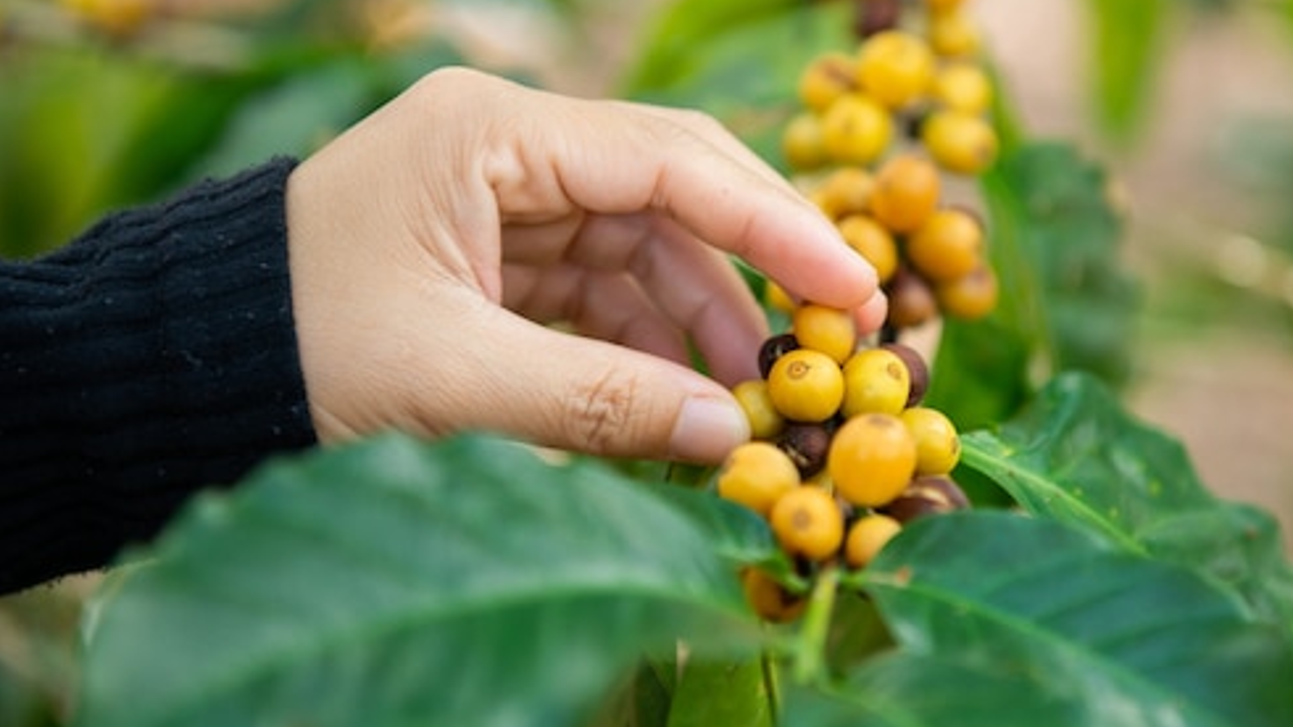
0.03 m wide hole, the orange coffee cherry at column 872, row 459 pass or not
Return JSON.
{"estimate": true}
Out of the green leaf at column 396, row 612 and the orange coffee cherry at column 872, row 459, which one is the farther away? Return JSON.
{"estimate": "orange coffee cherry"}
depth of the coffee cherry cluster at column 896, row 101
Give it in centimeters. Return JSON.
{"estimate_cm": 53.3}
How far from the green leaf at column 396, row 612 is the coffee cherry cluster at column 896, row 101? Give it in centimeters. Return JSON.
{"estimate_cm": 23.2}
